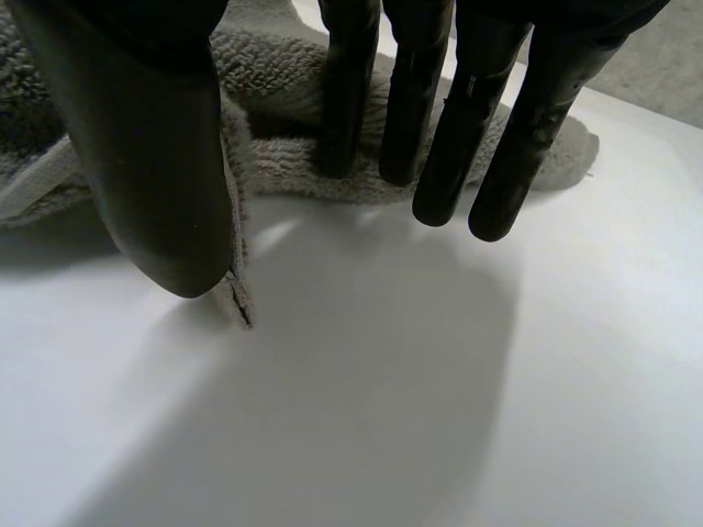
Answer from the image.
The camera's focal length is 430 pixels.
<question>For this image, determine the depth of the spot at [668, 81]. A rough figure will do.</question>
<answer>55 centimeters</answer>
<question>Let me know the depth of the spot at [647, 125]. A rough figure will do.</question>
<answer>49 centimeters</answer>
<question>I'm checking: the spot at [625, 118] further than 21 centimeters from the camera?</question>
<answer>Yes</answer>
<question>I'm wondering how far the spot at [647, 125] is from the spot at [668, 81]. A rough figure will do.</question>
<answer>12 centimeters</answer>
